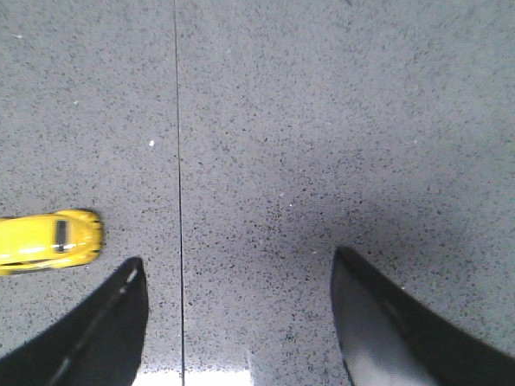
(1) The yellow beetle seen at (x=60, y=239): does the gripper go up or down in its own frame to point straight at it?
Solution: You'd move down.
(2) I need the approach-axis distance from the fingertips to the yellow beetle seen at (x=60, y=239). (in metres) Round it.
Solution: 0.20 metres or so.
